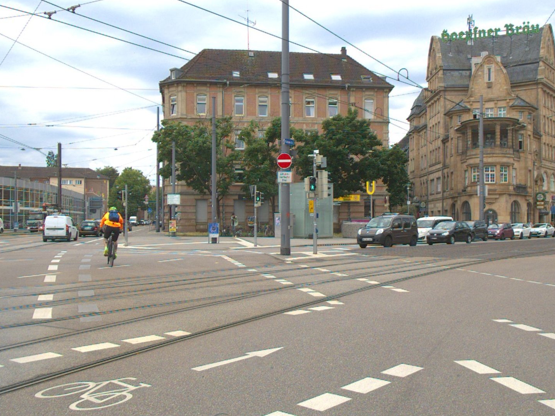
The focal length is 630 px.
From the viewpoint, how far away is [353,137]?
2289 inches

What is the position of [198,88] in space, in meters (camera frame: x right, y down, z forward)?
(-8.44, -12.20, 66.73)

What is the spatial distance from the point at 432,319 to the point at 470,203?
65.6 m

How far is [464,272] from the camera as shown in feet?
56.2

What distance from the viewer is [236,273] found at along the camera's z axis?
55.4 feet

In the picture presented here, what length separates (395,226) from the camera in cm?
3382

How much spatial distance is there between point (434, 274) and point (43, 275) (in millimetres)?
10218

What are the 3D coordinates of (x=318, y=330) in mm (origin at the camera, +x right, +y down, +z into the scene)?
(537, 1520, 8139)

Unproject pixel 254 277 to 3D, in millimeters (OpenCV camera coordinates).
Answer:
(-559, 1644, 15512)

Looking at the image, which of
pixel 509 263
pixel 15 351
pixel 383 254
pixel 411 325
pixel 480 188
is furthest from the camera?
pixel 480 188

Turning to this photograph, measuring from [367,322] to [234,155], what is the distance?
50.2 meters

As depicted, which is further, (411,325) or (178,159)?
(178,159)

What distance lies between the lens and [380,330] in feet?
26.8

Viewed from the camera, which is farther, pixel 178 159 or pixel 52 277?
pixel 178 159

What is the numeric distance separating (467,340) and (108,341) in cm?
432

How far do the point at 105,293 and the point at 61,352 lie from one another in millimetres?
5685

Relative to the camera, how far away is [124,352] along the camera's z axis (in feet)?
21.8

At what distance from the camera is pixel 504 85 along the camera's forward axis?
75.3 meters

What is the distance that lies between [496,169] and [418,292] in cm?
6092

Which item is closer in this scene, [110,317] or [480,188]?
[110,317]

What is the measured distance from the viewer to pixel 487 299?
37.4 ft

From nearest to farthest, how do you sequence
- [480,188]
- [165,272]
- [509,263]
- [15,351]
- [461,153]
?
[15,351] < [165,272] < [509,263] < [480,188] < [461,153]

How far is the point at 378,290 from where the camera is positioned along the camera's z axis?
1263cm
